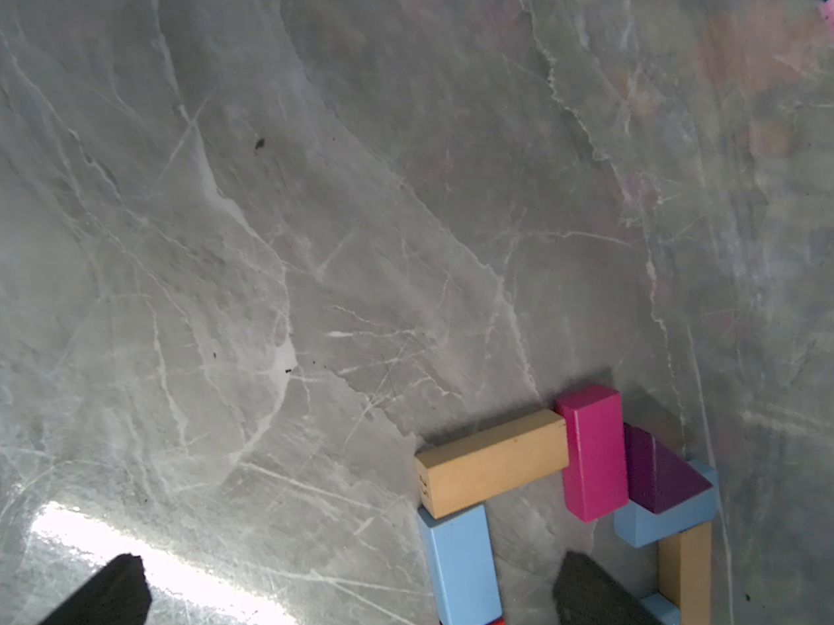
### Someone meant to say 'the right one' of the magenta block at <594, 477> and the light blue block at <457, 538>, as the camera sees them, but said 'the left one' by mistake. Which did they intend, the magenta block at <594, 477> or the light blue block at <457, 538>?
the magenta block

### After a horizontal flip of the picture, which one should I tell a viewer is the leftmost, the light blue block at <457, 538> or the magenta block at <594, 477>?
the magenta block

